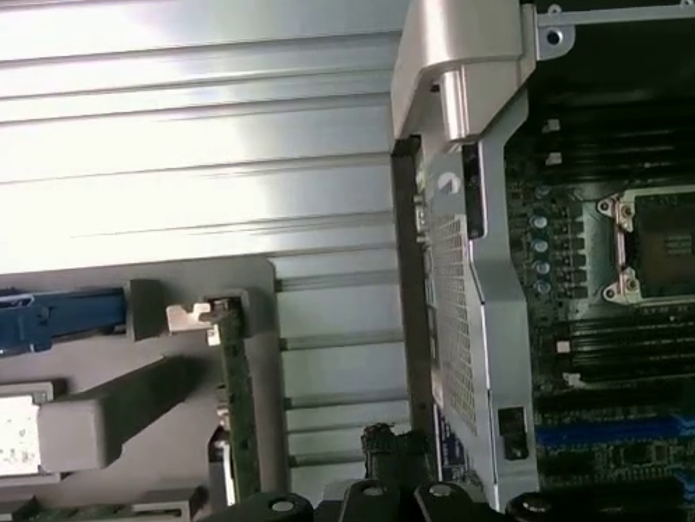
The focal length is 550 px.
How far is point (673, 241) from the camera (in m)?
0.351
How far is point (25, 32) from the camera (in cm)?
36.0
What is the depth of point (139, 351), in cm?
36.2
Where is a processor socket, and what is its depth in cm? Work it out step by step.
Pixel: (678, 234)
Edge pixels: (670, 188), (677, 301)
Apparent size = √((677 - 670)² + (301 - 188)²) = 113 px
Real size ≈ 7.3 cm
Distance from the camera = focal length × real size / apparent size = 550 × 7.3 / 113 = 35.5 cm
